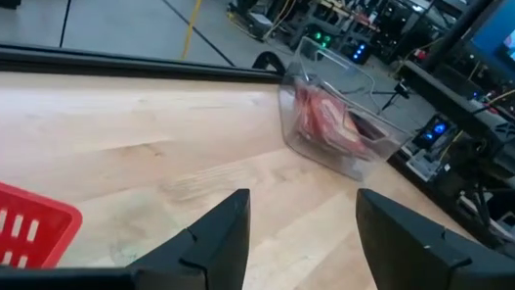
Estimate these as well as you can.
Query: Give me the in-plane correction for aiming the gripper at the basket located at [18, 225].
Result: left 134 millimeters; down 34 millimeters
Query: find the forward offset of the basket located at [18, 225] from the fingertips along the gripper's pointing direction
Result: approx. 33 millimeters
